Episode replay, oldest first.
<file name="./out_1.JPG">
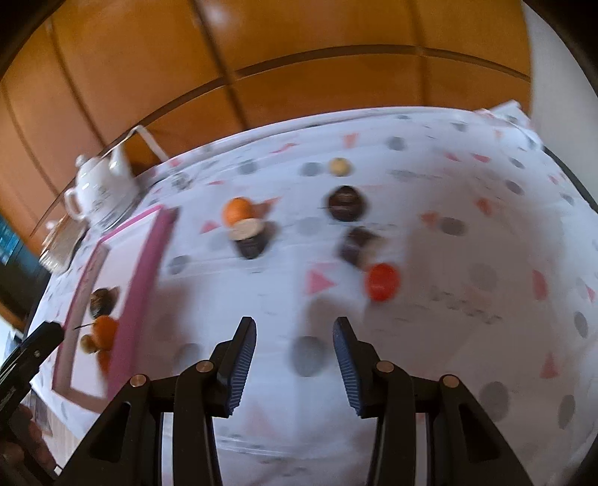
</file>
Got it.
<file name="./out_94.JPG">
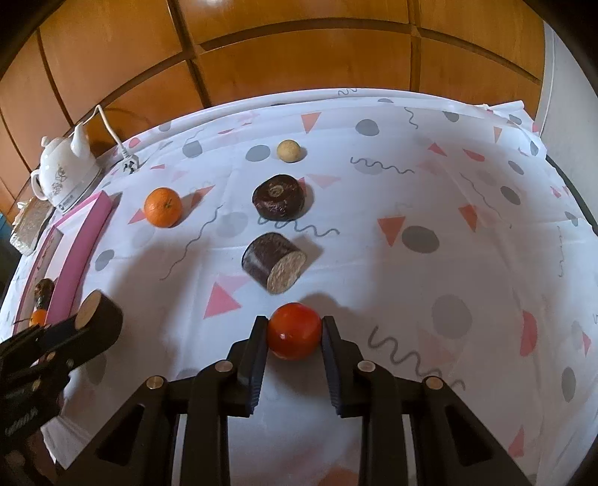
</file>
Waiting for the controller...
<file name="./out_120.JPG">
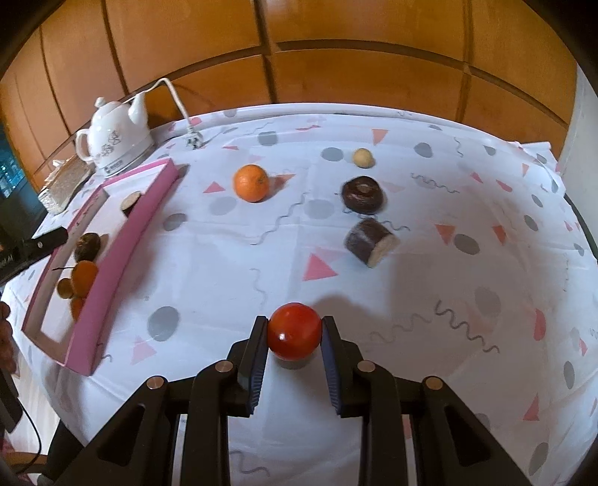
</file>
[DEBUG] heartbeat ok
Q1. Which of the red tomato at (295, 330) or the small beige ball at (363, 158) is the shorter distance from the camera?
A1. The red tomato.

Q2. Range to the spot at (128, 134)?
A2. 0.331 m.

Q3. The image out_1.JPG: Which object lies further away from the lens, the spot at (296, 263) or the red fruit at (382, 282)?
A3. The spot at (296, 263).

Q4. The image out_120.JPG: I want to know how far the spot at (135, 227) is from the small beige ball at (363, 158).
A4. 0.282 m.

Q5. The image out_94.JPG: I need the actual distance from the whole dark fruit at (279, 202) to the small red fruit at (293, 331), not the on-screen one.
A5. 0.102 m.

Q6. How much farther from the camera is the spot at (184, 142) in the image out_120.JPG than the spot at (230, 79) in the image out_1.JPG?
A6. 0.061 m.

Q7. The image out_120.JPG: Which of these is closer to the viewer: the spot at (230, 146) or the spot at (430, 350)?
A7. The spot at (430, 350).

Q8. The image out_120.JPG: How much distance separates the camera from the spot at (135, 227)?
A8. 0.213 m.

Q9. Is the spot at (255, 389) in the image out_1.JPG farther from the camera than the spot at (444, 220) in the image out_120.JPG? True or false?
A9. False.

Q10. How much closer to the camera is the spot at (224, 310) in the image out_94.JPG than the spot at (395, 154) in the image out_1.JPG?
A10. 0.144 m.

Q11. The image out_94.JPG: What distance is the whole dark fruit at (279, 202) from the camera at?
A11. 0.171 m.

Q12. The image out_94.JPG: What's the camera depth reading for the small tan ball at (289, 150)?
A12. 0.224 m.

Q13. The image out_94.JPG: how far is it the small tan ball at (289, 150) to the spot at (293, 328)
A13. 0.188 m.

